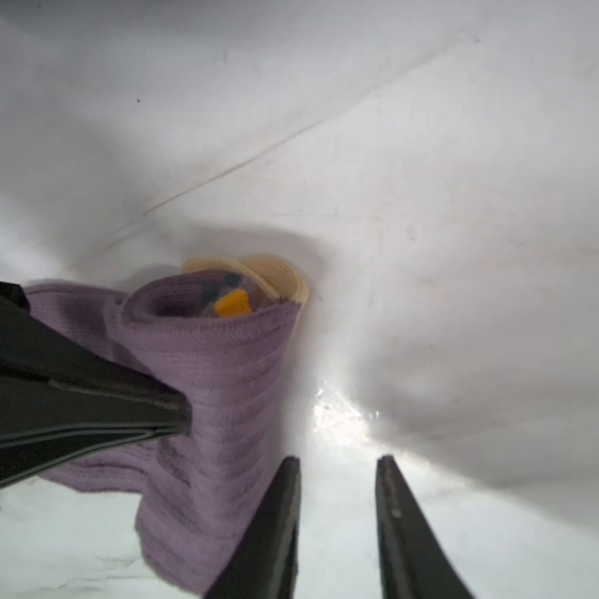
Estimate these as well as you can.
Seen from the wrist camera, the purple fabric located at (x=202, y=476) sits off the gripper axis vertically, at 1.4 cm down.
From the hand's current position, the purple fabric located at (x=202, y=476) is to the left.
Ignoring sideways offset, the purple fabric located at (x=202, y=476) is ahead of the fingertips along the gripper's axis by 1.0 cm.
